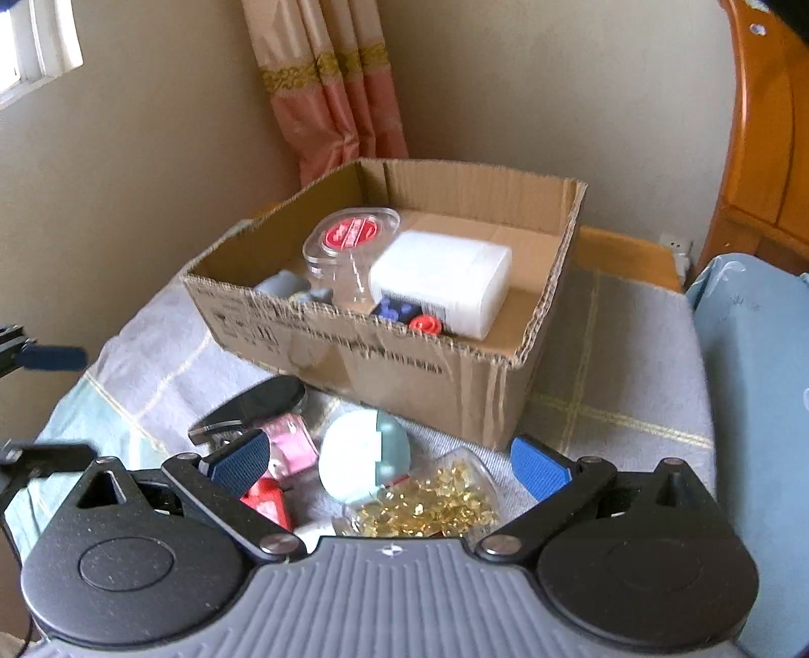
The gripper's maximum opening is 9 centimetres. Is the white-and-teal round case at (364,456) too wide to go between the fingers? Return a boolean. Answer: false
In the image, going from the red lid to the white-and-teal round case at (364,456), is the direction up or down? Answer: down
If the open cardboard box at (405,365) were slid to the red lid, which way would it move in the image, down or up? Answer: up
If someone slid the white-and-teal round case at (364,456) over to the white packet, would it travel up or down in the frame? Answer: up
